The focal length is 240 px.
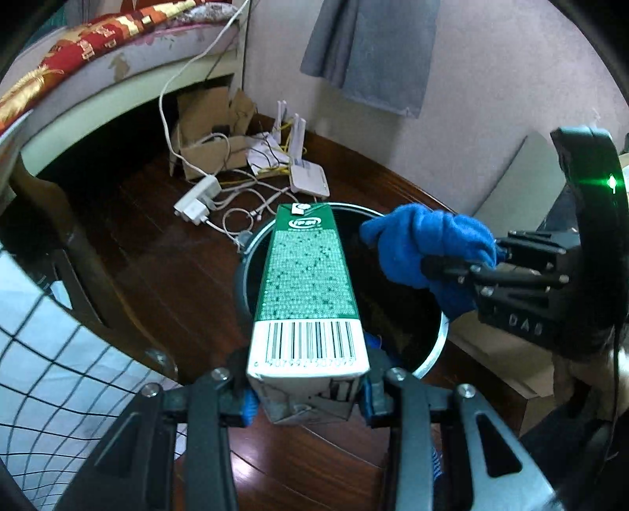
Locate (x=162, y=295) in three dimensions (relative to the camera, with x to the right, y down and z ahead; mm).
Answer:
(-313, 58, 449)

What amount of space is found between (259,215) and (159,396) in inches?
22.05

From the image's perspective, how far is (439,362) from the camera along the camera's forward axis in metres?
0.46

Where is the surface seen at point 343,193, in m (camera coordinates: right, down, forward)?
(0.106, -0.222, 0.689)

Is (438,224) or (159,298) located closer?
(438,224)

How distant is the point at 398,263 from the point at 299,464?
395 millimetres

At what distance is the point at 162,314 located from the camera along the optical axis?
16.88 inches

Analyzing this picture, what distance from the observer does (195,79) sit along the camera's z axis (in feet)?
1.74

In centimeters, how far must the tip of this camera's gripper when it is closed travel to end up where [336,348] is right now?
5.5

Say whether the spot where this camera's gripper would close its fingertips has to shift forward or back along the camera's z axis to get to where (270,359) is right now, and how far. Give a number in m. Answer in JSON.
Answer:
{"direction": "back", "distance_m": 0.056}

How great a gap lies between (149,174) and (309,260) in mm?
812

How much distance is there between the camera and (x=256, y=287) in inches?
10.38

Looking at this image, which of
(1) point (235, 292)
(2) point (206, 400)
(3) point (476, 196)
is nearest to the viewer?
(2) point (206, 400)

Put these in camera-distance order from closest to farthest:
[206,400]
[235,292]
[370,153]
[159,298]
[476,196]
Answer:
[206,400] < [235,292] < [159,298] < [476,196] < [370,153]

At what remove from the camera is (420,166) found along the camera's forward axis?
609 mm

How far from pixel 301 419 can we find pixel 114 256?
628 millimetres

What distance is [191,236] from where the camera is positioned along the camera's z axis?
0.54m

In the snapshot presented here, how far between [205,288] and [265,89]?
2.415 feet

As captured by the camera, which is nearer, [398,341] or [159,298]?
[398,341]

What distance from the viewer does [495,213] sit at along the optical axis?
18.75 inches

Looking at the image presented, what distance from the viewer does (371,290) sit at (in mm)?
386

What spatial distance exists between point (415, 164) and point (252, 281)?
24.24 inches

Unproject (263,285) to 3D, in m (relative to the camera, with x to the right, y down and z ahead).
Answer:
(-0.019, 0.007, 0.102)

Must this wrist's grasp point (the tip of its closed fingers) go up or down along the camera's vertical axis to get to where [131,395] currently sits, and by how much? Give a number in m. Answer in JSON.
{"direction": "down", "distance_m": 0.101}

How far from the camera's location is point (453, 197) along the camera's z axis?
1.988 feet

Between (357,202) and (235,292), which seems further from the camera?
(357,202)

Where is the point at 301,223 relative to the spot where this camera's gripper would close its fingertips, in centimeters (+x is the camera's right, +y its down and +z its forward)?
(-0.3, -6.2, 1.3)
